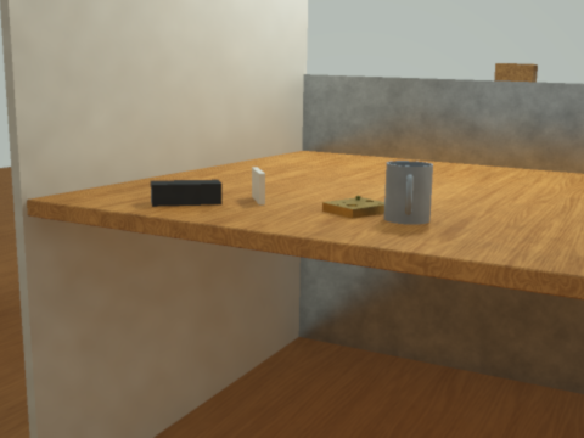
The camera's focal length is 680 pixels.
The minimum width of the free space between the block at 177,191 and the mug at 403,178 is 29.2 cm.
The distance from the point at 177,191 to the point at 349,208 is 30.4 cm.
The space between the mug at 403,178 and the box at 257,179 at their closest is 22.5 cm.
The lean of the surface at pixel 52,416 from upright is 0 degrees.
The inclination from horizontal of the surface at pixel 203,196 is 90 degrees.
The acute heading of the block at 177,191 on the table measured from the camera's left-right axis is 14 degrees.
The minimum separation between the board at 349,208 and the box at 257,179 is 11.2 cm.
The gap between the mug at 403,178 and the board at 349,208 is 1.8 cm.
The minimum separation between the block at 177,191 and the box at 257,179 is 6.4 cm.
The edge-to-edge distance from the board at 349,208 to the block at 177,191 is 18.1 cm.
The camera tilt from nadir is 78 degrees.
